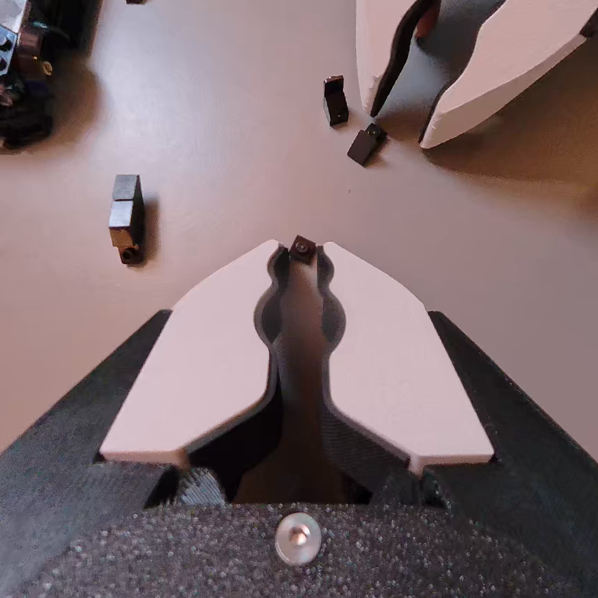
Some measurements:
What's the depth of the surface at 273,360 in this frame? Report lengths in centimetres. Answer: 8.2 centimetres
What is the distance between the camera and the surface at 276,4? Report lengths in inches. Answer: 6.4 inches
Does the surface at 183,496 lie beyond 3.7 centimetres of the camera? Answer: yes
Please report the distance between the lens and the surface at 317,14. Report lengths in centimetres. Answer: 16.1 centimetres
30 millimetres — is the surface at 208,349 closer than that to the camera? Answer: no
